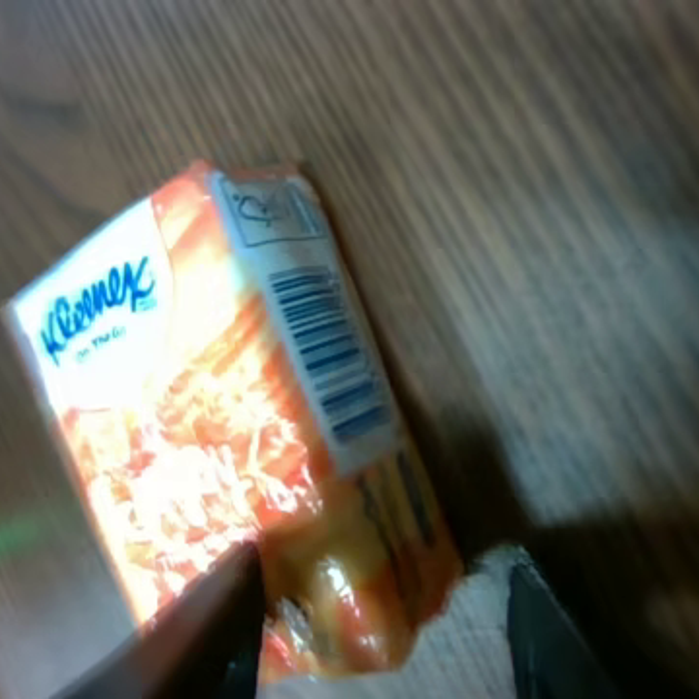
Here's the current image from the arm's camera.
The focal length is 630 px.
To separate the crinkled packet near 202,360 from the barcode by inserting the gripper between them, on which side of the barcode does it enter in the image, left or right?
left
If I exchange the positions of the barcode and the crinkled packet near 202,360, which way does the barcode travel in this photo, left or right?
left
